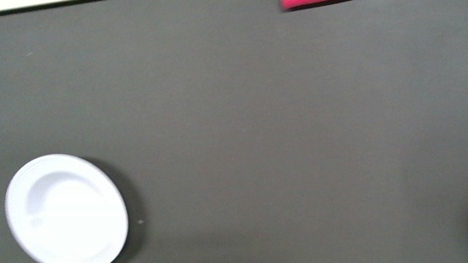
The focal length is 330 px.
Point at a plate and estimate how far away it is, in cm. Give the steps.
Location: (65, 207)
Edge pixels: (21, 168), (112, 260)
Size in the image = √((112 − 21)² + (260 − 168)²) = 129 px
Physical size ≈ 22.2 cm
Depth = focal length × physical size ÷ size in the image = 330 × 22.2 ÷ 129 = 56.8 cm
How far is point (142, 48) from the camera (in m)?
0.53
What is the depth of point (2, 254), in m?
0.64
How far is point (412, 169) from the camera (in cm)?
54.0
